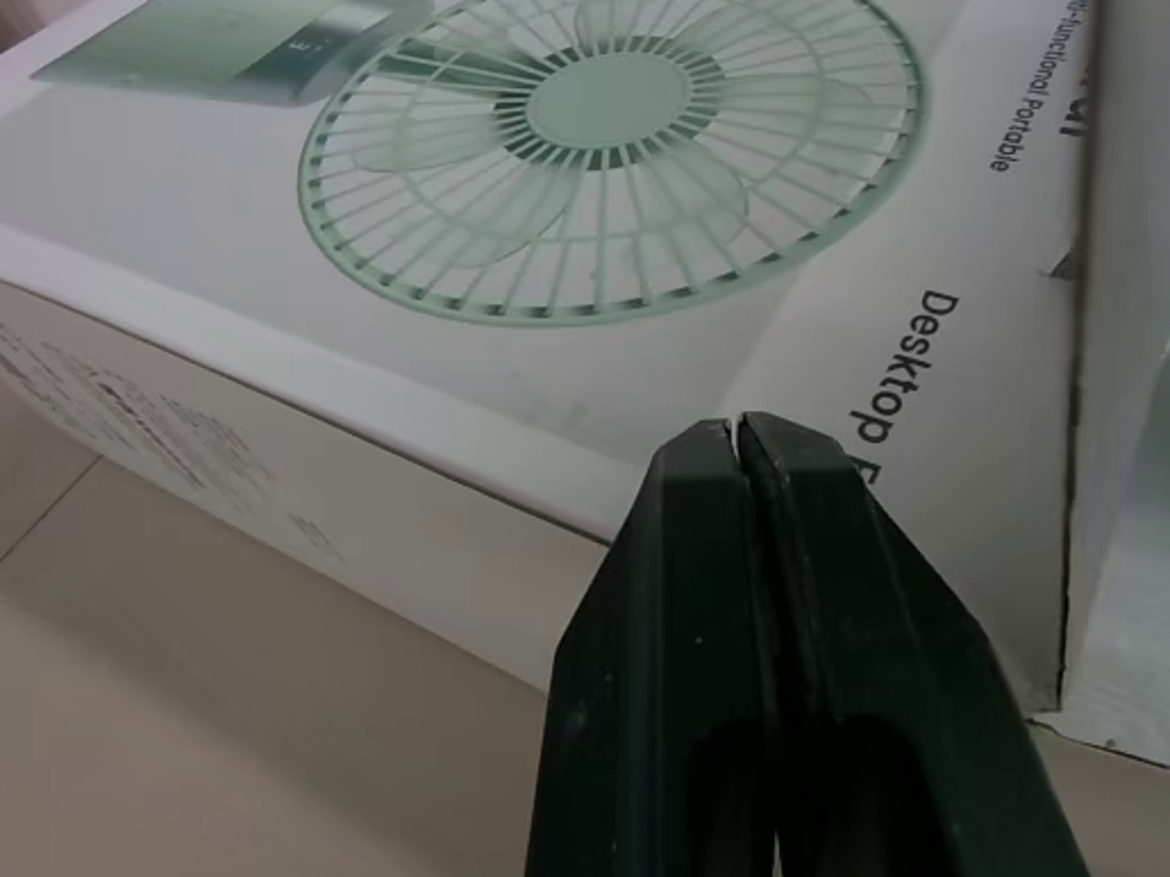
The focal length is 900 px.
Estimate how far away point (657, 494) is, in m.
0.080
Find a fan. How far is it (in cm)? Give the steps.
Location: (614, 139)
Edges: (300, 196), (924, 83)
Apparent span = √((924 - 300)² + (196 - 83)²) = 634 px
Physical span ≈ 10.1 cm
Depth = focal length · physical span / apparent span = 900 · 10.1 / 634 = 14.3 cm
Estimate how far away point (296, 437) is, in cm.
12.7
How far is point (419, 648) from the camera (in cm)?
17.5
